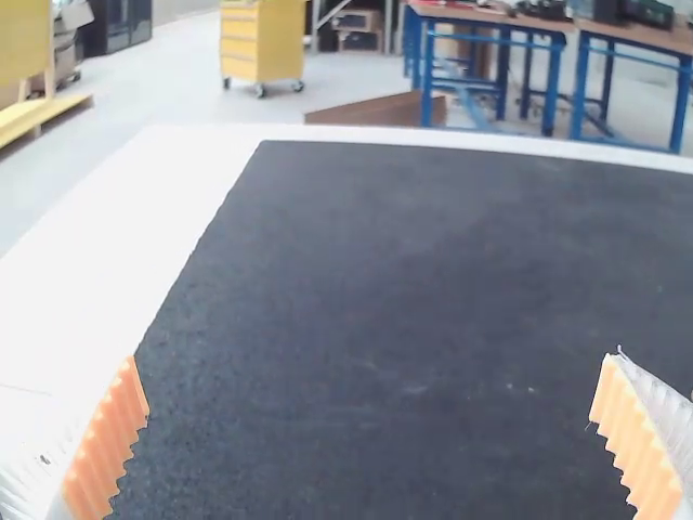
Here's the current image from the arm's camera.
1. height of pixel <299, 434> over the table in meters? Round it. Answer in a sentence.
Measured up from the table, pixel <299, 434> is at 0.00 metres.
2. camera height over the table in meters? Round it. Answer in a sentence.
The camera is 0.27 metres above the table.
